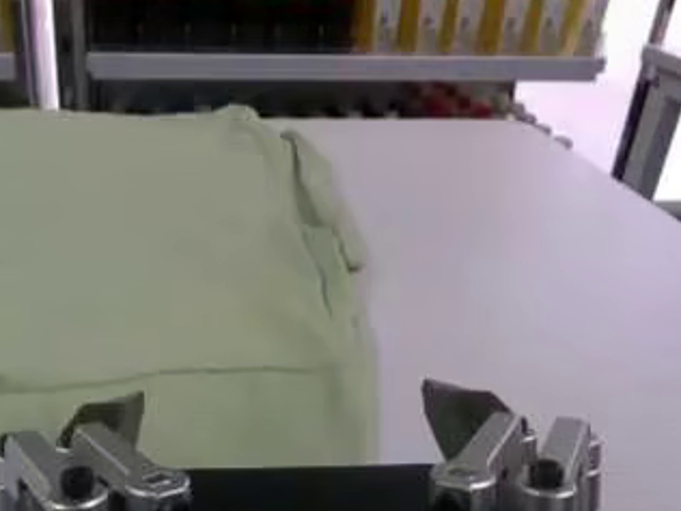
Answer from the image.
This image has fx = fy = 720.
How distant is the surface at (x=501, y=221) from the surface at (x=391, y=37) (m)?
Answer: approx. 0.774 m
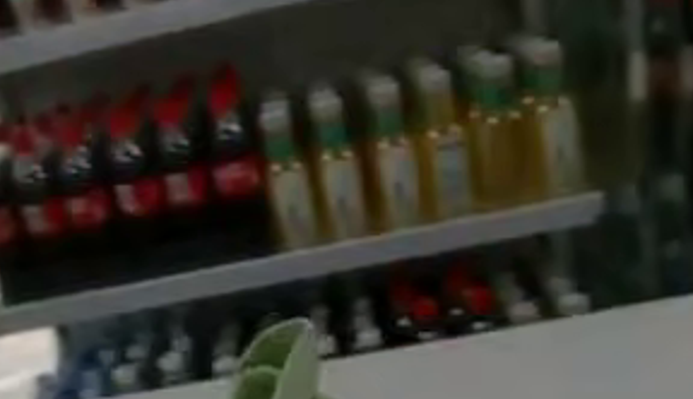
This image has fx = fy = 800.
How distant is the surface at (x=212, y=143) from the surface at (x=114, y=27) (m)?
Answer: approx. 0.197 m
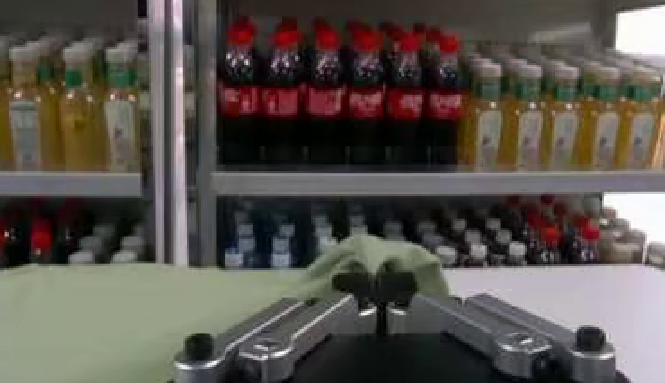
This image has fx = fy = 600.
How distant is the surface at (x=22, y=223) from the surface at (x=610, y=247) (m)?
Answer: approx. 1.080 m
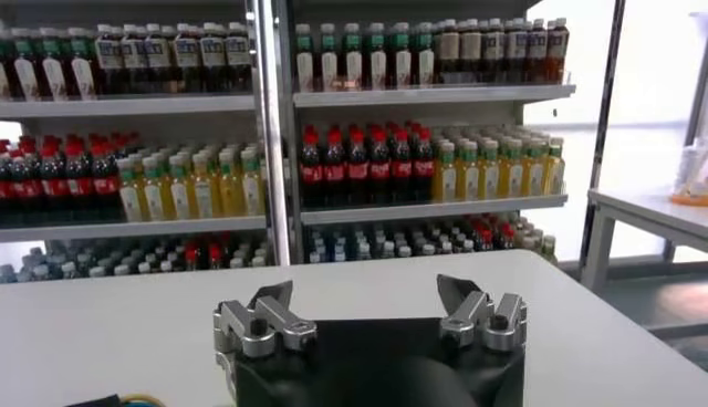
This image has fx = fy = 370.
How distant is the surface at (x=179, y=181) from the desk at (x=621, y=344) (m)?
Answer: approx. 1.114 m
